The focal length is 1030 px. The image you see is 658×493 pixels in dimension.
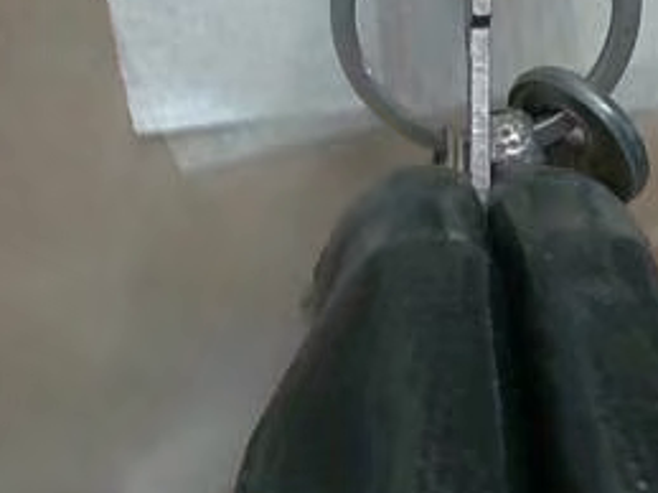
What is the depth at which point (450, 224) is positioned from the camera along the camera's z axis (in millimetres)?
78

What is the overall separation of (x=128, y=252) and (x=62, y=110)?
2.3 cm

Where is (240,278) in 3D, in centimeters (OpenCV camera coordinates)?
(-1.3, 0.4, 15.8)

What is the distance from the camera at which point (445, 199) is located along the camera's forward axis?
8.3cm

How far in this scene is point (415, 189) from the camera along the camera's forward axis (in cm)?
8.6

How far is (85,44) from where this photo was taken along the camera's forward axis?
138 millimetres

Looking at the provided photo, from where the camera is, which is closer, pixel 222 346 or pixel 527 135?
pixel 527 135

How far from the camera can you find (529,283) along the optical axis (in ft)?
0.24

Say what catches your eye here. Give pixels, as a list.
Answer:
- keys (489,44)

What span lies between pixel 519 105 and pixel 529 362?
0.229ft

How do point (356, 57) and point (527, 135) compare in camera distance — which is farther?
point (356, 57)

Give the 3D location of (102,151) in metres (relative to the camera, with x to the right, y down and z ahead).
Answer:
(-0.031, -0.014, 0.144)

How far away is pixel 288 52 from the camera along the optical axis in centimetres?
14.4

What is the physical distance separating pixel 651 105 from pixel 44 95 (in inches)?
3.69

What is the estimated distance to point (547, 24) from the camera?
0.496 ft

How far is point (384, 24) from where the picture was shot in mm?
145

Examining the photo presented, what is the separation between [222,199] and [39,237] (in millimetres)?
26
